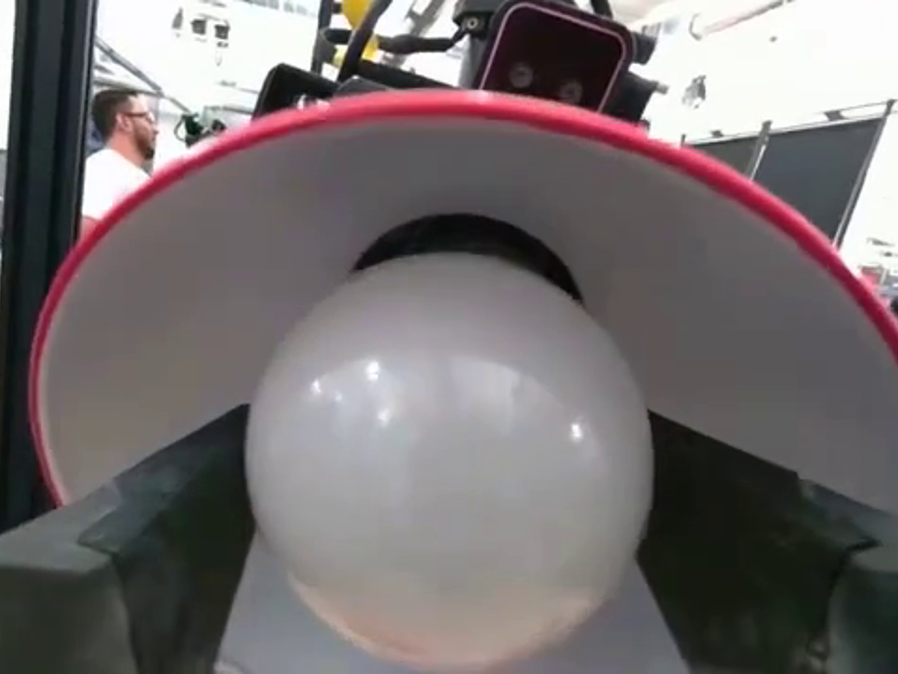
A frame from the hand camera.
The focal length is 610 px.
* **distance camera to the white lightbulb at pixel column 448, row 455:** 3 inches
